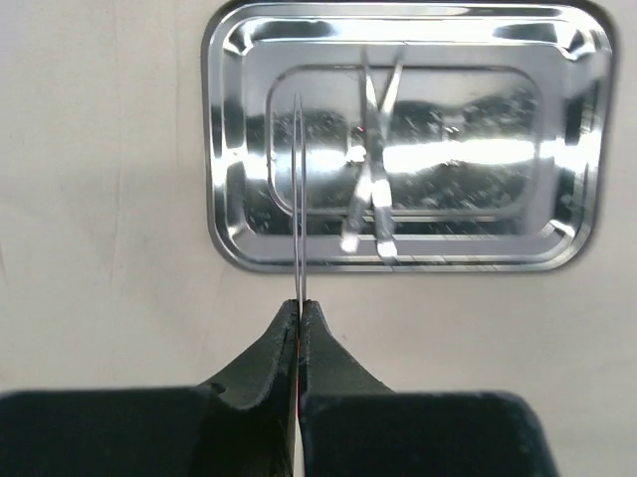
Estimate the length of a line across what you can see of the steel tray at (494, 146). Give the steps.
True size ≈ 25.0 cm
Edges: (205, 136), (601, 136)
Size in pixels = 601 - 205 = 396 px
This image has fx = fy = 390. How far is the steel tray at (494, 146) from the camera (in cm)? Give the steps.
Distance from the camera = focal length · true size / size in pixels = 390 · 25.0 / 396 = 24.6 cm
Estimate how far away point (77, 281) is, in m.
0.252
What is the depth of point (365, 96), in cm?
23.7
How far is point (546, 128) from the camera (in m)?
0.242
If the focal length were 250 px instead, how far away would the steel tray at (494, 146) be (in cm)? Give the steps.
Distance from the camera = focal length · true size / size in pixels = 250 · 25.0 / 396 = 15.8 cm
